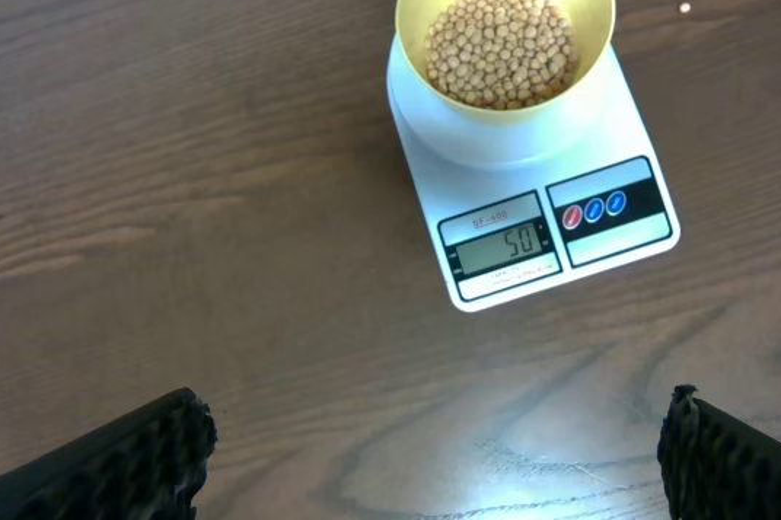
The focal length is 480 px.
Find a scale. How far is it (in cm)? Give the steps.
Position in the image: (545, 197)
Edges: (414, 181), (637, 111)
Span in pixels = sqrt((637 - 414)^2 + (181 - 111)^2) = 234 px
Real span: about 15.0 cm
Distance = focal length * real span / span in pixels = 480 * 15.0 / 234 = 30.8 cm
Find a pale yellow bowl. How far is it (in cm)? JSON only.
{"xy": [585, 19], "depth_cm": 27.8}
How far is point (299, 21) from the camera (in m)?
0.36
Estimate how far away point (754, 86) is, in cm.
32.1
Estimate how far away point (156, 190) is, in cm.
35.5
